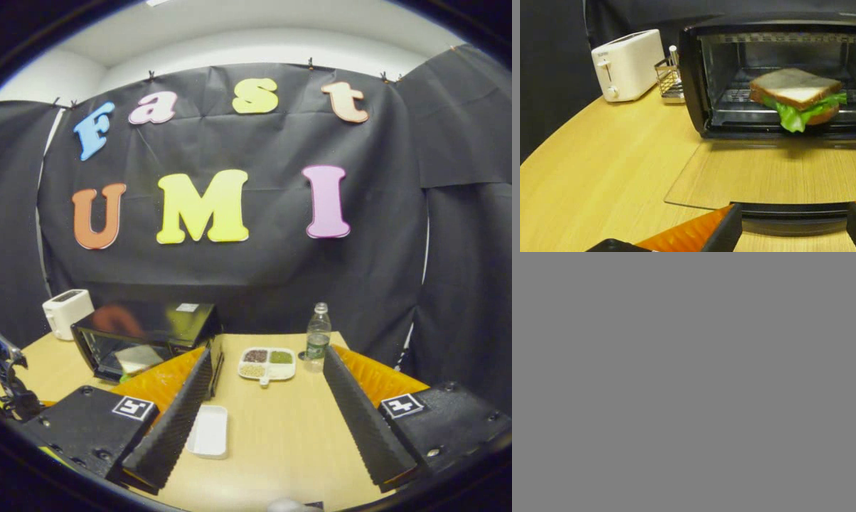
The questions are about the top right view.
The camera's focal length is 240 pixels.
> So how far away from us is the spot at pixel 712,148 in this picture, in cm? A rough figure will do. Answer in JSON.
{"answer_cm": 34}
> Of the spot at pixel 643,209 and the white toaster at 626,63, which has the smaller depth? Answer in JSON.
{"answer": "spot at pixel 643,209"}
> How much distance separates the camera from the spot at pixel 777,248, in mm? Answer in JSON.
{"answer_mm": 183}
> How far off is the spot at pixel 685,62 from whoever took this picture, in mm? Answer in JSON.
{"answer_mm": 293}
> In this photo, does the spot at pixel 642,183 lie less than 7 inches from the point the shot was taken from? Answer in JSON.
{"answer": false}
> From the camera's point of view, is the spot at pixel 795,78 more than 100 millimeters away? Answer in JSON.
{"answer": true}
